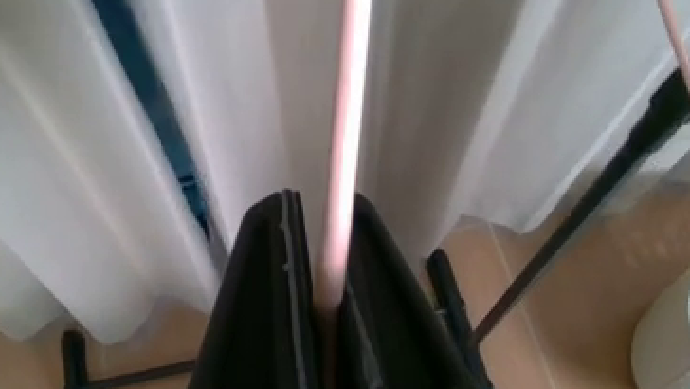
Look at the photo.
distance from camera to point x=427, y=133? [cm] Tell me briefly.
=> The depth of point x=427, y=133 is 85.7 centimeters.
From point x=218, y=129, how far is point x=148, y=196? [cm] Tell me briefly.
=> Measured in 3D, the distance from point x=218, y=129 to point x=148, y=196 is 16.4 centimeters.
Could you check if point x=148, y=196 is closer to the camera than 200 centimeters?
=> Yes
